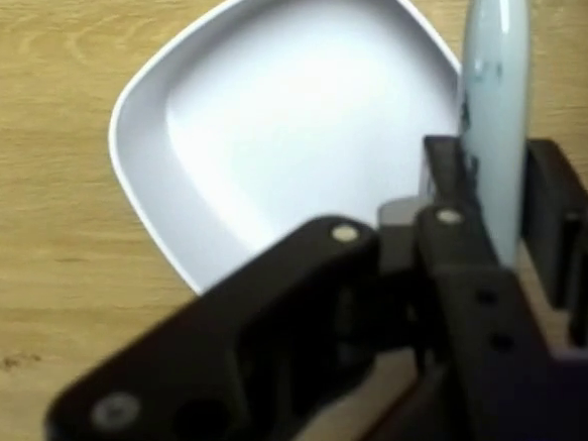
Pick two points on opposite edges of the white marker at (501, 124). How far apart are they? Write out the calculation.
Physical span ≈ 1.4 cm
Endpoints: (462, 123), (526, 126)
Span in pixels = √((526 - 462)² + (126 - 123)²) = 64 px
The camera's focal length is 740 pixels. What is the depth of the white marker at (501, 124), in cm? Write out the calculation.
Distance = focal length × physical span / span in pixels = 740 × 1.4 / 64 = 16.2 cm
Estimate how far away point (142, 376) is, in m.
0.088
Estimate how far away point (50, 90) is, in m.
0.438
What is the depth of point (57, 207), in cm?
45.9
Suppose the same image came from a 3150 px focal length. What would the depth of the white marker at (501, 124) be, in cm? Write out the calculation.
Distance = focal length × physical span / span in pixels = 3150 × 1.4 / 64 = 68.9 cm
